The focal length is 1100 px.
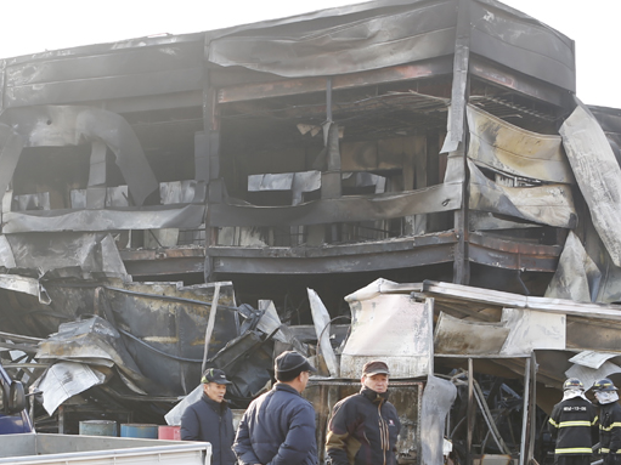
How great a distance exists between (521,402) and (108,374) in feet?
22.3

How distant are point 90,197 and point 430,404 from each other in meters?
12.9

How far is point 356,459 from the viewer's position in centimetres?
739

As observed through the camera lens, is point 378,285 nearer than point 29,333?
Yes

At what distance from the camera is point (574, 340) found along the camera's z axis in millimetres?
16911

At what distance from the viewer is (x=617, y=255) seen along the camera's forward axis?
2392cm

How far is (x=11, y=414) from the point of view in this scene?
30.4 feet

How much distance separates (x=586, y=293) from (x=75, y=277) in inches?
421

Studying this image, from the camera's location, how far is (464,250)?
21797 mm

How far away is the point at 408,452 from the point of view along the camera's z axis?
15329 millimetres

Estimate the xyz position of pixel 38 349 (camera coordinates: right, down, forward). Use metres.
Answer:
(-4.56, 1.95, 18.13)

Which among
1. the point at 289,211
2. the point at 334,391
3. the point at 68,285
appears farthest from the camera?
the point at 289,211

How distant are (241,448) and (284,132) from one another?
65.3ft

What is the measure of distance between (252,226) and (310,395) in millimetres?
8661

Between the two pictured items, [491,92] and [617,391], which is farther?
[491,92]

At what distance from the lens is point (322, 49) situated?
912 inches

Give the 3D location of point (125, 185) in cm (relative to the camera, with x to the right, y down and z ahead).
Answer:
(-455, -117, 2687)

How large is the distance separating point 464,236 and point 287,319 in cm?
425

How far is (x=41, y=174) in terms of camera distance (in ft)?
96.4

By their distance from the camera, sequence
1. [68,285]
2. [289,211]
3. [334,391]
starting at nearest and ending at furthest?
[334,391] → [68,285] → [289,211]

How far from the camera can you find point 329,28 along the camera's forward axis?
75.6 feet

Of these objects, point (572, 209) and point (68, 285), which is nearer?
point (68, 285)

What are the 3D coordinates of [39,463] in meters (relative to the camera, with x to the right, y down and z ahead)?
(-1.64, 1.40, 6.56)
